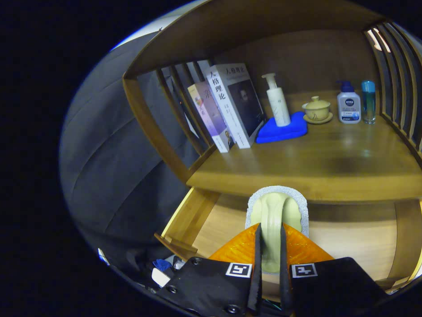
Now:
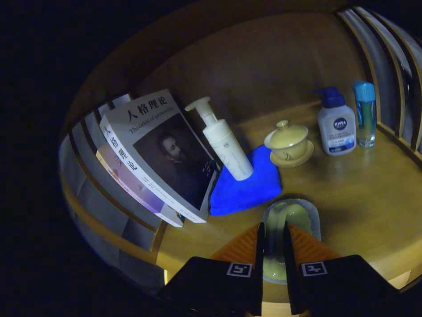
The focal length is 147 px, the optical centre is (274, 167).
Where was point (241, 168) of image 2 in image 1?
[283, 117]
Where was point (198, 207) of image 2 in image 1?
[249, 136]
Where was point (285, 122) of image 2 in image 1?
[317, 97]
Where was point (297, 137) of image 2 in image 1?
[323, 105]
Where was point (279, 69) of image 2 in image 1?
[320, 66]
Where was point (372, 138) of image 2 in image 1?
[374, 119]
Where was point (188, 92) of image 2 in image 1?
[260, 67]
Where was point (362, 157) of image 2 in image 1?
[365, 129]
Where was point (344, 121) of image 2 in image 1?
[352, 101]
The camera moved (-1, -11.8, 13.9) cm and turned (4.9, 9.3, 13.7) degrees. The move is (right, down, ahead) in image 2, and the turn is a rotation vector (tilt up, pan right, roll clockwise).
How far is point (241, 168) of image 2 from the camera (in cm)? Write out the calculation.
Match in image 1: (283, 117)
Lens distortion: too large to triangulate
Estimated depth: about 24.7 cm
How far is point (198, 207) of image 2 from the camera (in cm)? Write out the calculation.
Match in image 1: (249, 136)
Lens distortion: too large to triangulate
Estimated depth: about 22.0 cm
